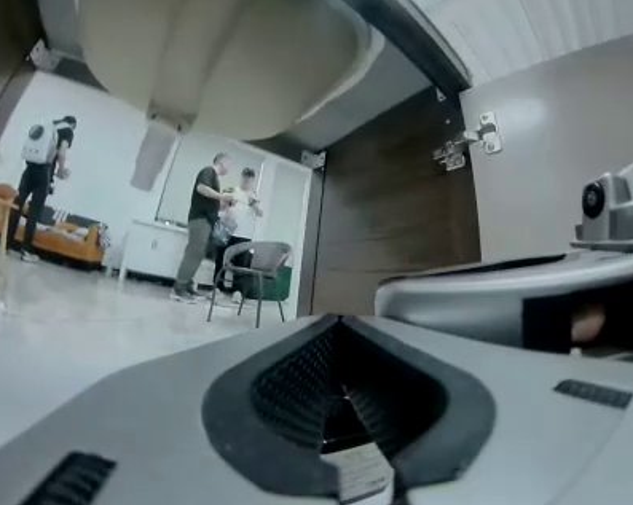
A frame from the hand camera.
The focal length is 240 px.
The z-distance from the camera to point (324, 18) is 21.8 cm.
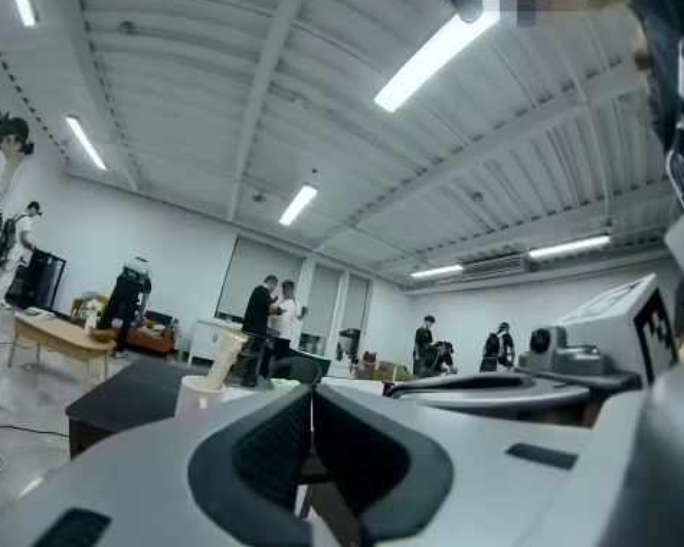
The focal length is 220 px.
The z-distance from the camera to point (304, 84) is 148.8 cm.
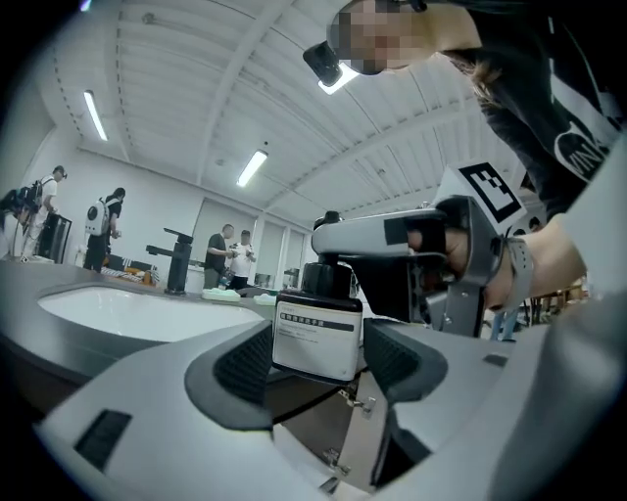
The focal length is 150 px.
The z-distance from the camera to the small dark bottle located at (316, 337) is 8.8 cm.
